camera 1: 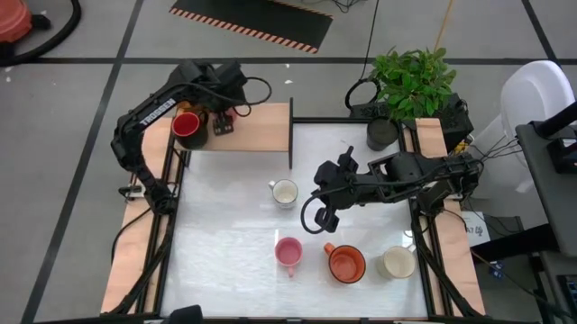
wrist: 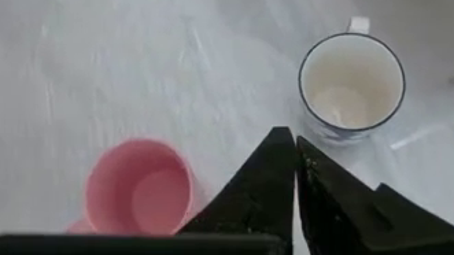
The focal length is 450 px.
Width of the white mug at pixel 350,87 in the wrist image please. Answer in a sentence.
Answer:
I'd say 3.4 inches.
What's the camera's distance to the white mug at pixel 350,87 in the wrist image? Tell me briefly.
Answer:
Estimated at 14.2 inches.
